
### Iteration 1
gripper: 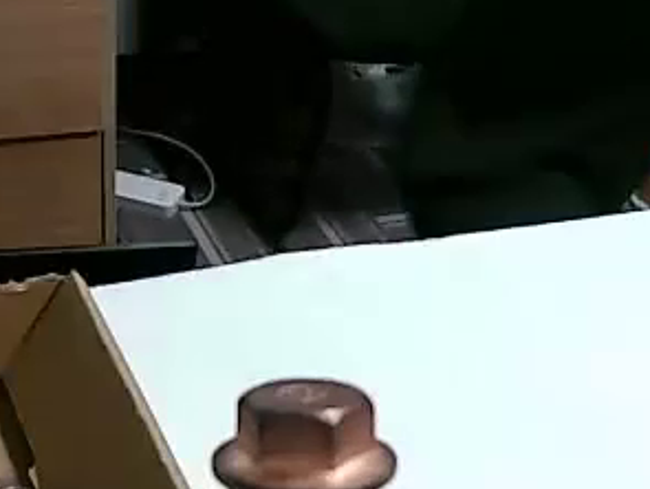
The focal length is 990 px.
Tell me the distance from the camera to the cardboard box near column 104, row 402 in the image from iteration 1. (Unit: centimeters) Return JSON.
{"value_cm": 32.5}

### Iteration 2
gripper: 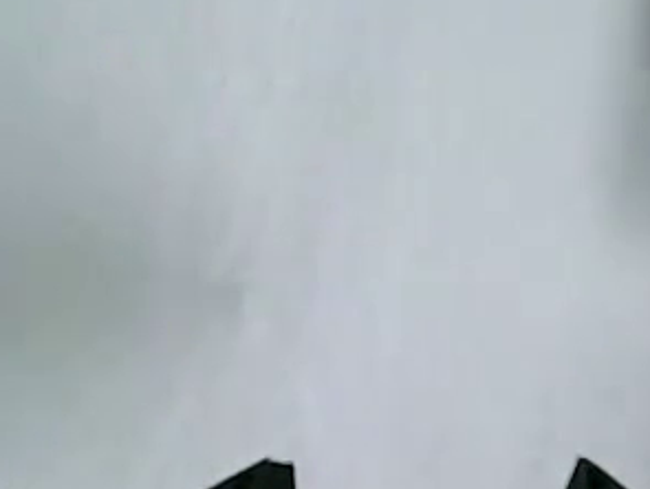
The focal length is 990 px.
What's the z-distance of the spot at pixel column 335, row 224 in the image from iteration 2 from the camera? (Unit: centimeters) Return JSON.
{"value_cm": 23.1}
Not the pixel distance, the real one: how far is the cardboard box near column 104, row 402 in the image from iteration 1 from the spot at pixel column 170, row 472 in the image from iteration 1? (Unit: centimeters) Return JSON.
{"value_cm": 4.8}
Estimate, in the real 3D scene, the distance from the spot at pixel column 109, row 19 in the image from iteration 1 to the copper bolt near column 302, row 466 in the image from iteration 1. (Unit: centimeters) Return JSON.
{"value_cm": 113.4}
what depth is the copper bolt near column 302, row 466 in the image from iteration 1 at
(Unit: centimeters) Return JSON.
{"value_cm": 12.0}
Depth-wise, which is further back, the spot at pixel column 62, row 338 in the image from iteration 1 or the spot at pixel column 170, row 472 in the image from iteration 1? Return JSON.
{"value": "spot at pixel column 62, row 338 in the image from iteration 1"}
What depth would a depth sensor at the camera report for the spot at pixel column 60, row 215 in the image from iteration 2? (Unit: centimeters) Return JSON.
{"value_cm": 23.3}
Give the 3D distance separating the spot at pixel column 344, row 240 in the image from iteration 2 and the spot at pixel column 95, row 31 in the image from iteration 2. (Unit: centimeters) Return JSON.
{"value_cm": 7.8}
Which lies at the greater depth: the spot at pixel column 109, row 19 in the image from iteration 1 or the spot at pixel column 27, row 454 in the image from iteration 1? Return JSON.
{"value": "spot at pixel column 109, row 19 in the image from iteration 1"}
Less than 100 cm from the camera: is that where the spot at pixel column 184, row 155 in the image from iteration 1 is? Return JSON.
{"value": false}
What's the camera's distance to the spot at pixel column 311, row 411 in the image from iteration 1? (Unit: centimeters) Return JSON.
{"value_cm": 12.0}
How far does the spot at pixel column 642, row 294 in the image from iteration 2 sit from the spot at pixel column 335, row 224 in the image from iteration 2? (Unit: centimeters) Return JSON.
{"value_cm": 7.2}
